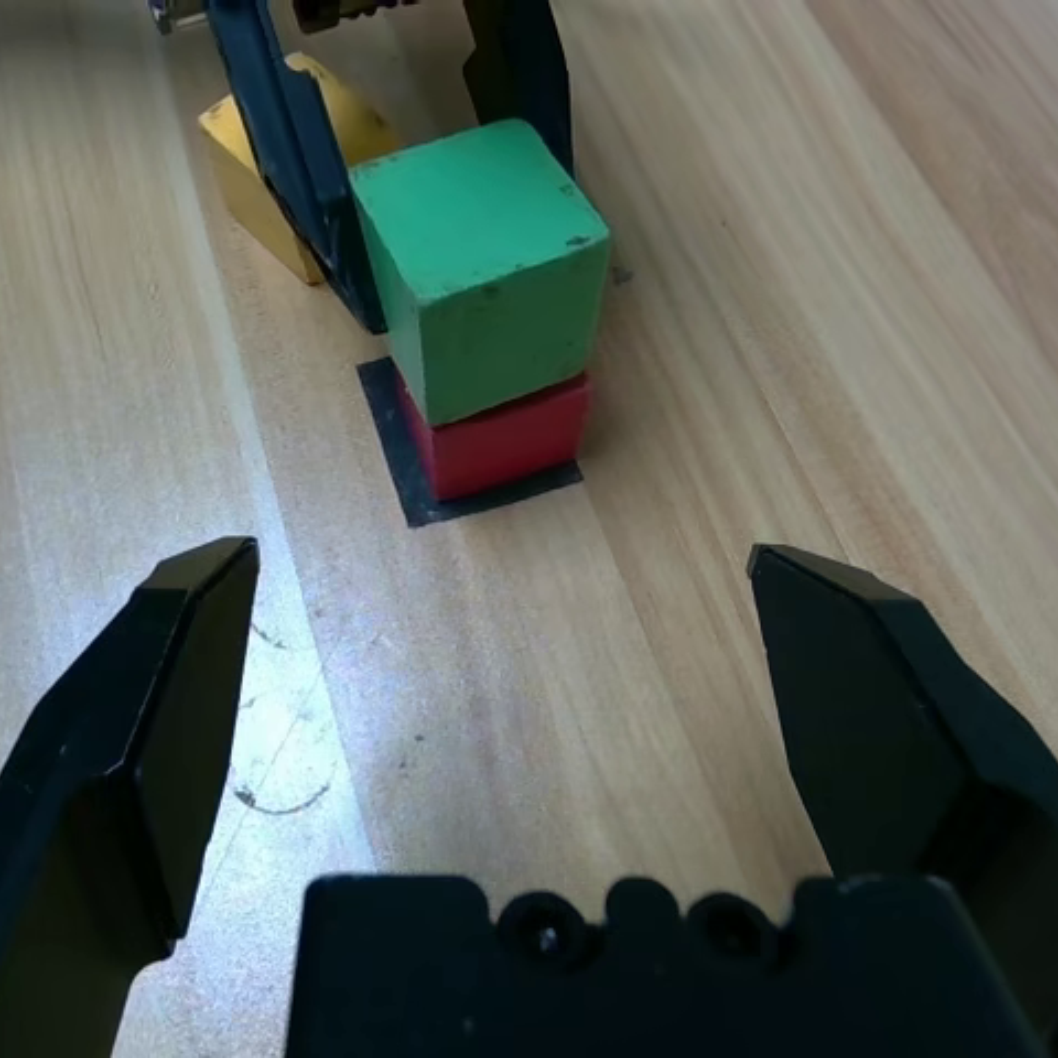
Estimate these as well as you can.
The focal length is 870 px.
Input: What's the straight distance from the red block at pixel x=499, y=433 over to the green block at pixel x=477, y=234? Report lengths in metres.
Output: 0.056 metres.
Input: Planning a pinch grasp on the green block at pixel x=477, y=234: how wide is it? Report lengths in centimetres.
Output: 4.8 centimetres.
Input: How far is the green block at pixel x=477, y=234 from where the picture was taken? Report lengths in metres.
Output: 0.173 metres.
